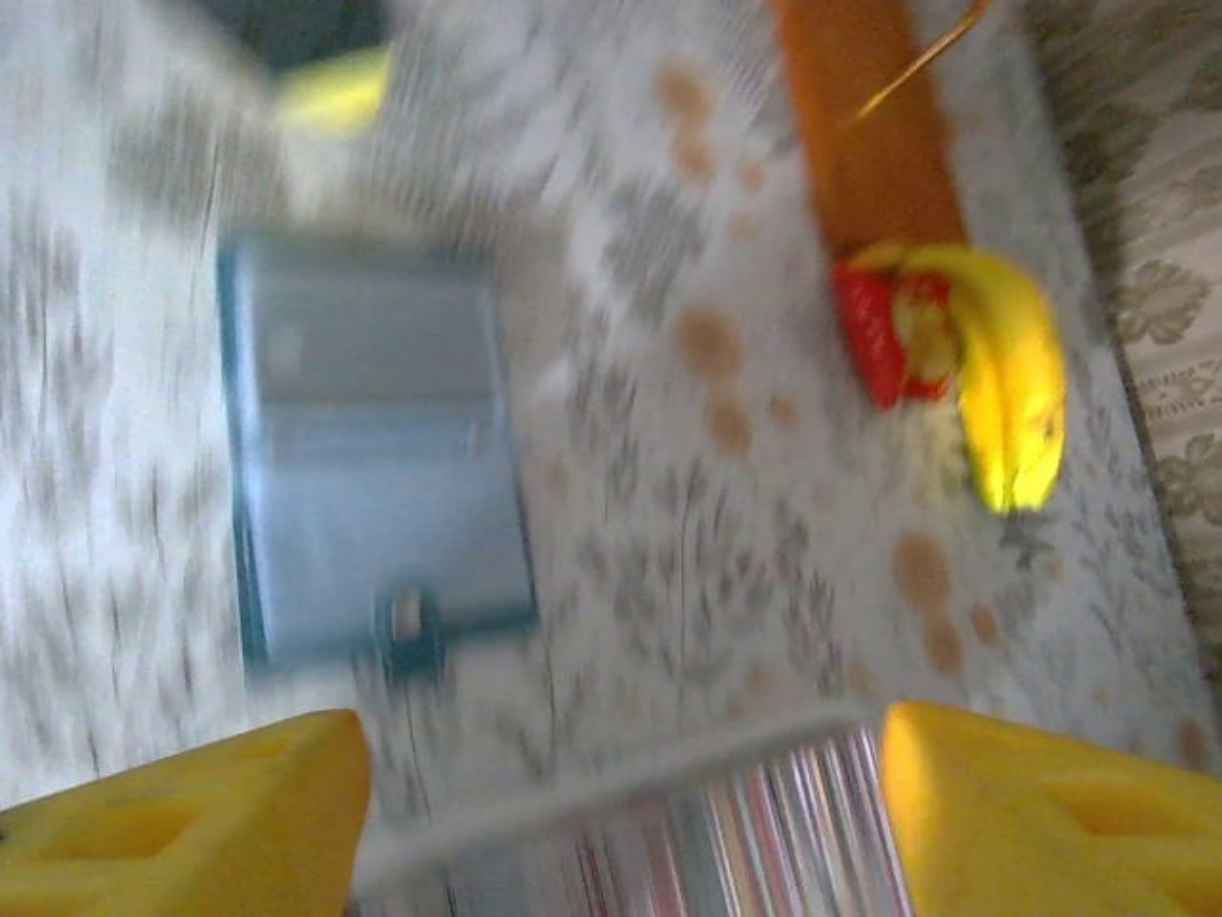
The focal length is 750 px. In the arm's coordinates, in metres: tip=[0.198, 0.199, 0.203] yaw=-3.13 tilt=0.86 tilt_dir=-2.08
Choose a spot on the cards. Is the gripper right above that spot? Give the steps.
Cards: pixel (764, 839)
Where the gripper would land: (340, 702)
Gap right in the image ≈ 0.132 m
Gap up in the image ≈ -0.049 m
Image right, in the arm's axes = (cos(yaw), sin(yaw)) = (cos(-3.13), sin(-3.13)) = (-1.000, -0.012)
Image up, in the arm's axes = (-sin(yaw), cos(yaw)) = (0.012, -1.000)
Move = gap right × image right + gap up × image up = 0.132 × (-1.000, -0.012) + (-0.049) × (0.012, -1.000) = (-0.133, 0.047) m
Goal = tip + move = (0.198, 0.199) + (-0.133, 0.047) = (0.065, 0.246) m
Length of the move = √((-0.133)² + 0.047²) = 0.141 m
Lined up (within 0.02 m)? 0.141 ≥ 0.02, so no
